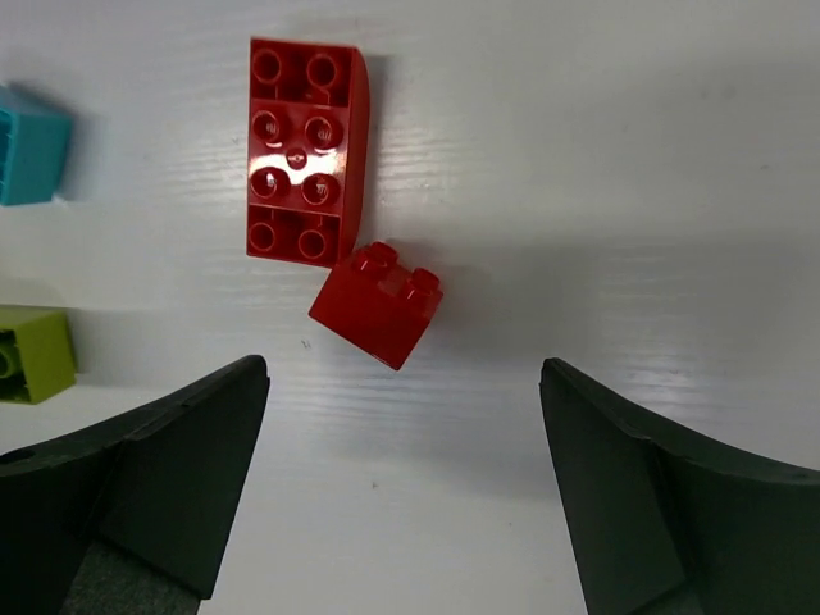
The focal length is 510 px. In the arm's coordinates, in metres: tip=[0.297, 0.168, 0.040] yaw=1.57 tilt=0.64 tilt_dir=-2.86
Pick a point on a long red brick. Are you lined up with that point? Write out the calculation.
Long red brick: at (297, 153)
Where the gripper would land, going straight down: (401, 368)
Error right in the picture ~ -0.032 m
Error up in the picture ~ 0.061 m
Picture right, in the arm's axes = (cos(yaw), sin(yaw)) = (cos(1.57), sin(1.57)) = (0.001, 1.000)
Picture up, in the arm's axes = (-sin(yaw), cos(yaw)) = (-1.000, 0.001)
Move = error right * picture right + error up * picture up = -0.032 * (0.001, 1.000) + 0.061 * (-1.000, 0.001) = (-0.061, -0.032) m
Target = tip + move = (0.297, 0.168) + (-0.061, -0.032) = (0.236, 0.136) m
Length of the move = sqrt((-0.061)**2 + (-0.032)**2) = 0.069 m
Lined up (within 0.02 m)? 0.069 >= 0.02, so no
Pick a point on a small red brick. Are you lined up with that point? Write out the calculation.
Small red brick: at (374, 306)
Where the gripper would land, going straight down: (401, 368)
Error right in the picture ~ -0.007 m
Error up in the picture ~ 0.019 m
Picture right, in the arm's axes = (cos(yaw), sin(yaw)) = (cos(1.57), sin(1.57)) = (0.001, 1.000)
Picture up, in the arm's axes = (-sin(yaw), cos(yaw)) = (-1.000, 0.001)
Move = error right * picture right + error up * picture up = -0.007 * (0.001, 1.000) + 0.019 * (-1.000, 0.001) = (-0.019, -0.007) m
Target = tip + move = (0.297, 0.168) + (-0.019, -0.007) = (0.278, 0.161) m
Length of the move = sqrt((-0.019)**2 + (-0.007)**2) = 0.02025 m
Lined up (within 0.02 m)? 0.02025 >= 0.02, so no
